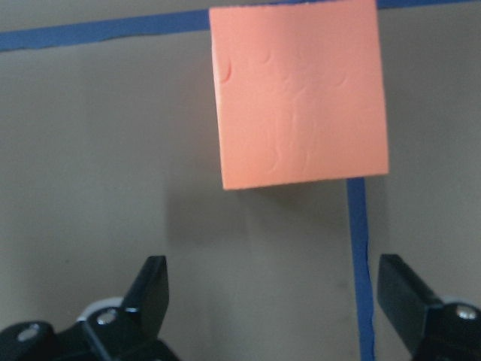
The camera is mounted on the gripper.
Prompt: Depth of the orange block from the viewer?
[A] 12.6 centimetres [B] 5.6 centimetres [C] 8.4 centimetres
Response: A

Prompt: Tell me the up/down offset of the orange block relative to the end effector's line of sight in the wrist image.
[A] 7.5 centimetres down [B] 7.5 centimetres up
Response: B

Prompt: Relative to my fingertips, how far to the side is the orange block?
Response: 0.8 centimetres right

